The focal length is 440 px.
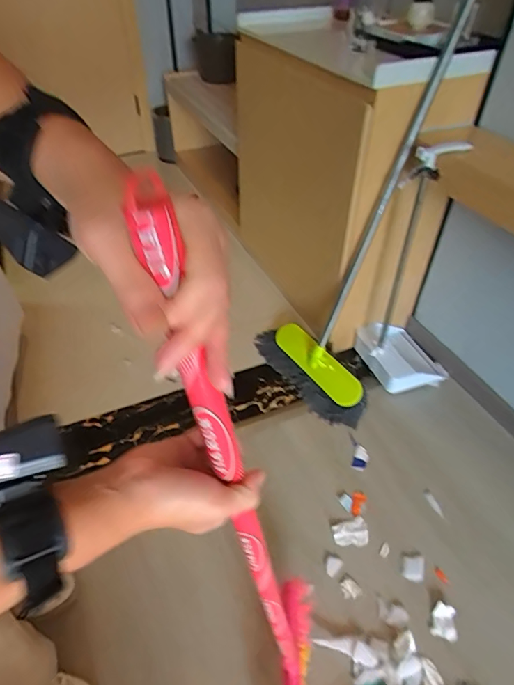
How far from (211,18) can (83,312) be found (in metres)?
1.720

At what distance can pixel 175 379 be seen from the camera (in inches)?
55.62

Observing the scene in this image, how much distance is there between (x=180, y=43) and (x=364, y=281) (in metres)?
1.918

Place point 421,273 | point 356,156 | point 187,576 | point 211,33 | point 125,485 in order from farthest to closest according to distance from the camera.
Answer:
point 211,33
point 421,273
point 356,156
point 187,576
point 125,485

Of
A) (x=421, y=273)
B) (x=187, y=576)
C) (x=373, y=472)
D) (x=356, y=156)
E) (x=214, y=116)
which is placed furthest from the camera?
(x=214, y=116)

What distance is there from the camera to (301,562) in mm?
1035

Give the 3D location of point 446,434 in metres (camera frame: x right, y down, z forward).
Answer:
(0.545, 0.266, 1.277)

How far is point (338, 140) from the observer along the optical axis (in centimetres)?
115.3

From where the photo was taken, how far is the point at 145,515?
29.1 centimetres

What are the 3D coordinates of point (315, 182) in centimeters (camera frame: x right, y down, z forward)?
(17.5, -47.9, 132.1)

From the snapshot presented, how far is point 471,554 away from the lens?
1.062m

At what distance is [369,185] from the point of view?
1165 mm

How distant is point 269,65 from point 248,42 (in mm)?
121

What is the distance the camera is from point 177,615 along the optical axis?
3.119 ft

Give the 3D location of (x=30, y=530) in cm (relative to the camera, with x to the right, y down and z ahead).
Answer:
(-13.0, 10.8, 25.4)

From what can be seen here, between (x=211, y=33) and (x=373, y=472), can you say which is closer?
(x=373, y=472)

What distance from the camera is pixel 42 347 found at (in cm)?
153.6

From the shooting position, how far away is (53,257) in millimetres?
282

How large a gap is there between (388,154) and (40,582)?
1149 mm

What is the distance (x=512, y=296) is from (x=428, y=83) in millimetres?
536

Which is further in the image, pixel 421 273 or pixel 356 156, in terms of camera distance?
pixel 421 273

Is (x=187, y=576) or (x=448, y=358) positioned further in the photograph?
(x=448, y=358)

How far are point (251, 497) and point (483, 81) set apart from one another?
1191 millimetres
